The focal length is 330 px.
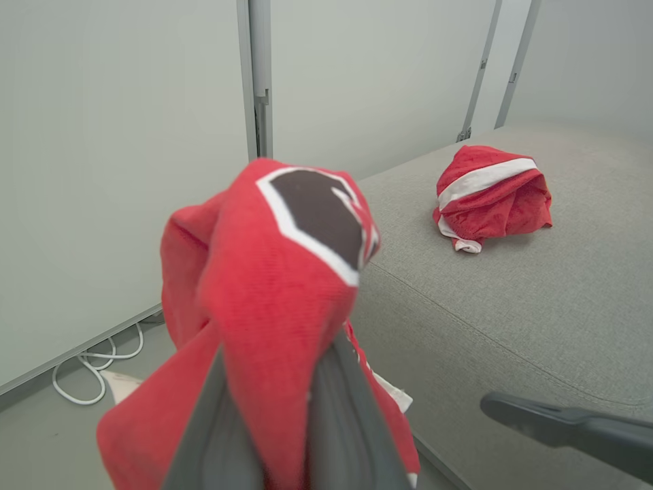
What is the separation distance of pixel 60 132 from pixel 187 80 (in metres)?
0.236

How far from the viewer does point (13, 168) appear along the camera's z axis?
44.4cm

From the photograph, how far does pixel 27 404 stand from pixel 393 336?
2.438 feet

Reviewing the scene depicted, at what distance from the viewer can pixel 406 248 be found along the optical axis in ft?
1.633

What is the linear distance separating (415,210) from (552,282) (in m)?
0.214

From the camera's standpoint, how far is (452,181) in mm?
476

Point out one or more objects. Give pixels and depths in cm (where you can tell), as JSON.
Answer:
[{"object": "grey seat", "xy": [538, 307], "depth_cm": 40.6}, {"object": "cloth", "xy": [266, 272]}]

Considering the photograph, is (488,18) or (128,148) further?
(488,18)

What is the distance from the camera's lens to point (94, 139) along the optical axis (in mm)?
511

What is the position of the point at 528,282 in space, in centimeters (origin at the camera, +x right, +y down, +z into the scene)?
(25.2, 4.6, 43.5)

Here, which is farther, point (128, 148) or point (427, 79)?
point (427, 79)

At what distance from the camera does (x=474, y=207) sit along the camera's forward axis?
1.493ft

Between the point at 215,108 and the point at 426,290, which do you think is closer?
the point at 426,290

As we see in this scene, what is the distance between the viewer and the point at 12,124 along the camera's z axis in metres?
0.422

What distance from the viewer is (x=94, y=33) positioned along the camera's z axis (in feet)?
1.476

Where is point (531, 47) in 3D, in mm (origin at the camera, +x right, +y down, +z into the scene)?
(754, -724, 1237)

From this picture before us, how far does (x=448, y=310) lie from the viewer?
424 millimetres

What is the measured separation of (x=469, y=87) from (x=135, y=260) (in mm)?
1394
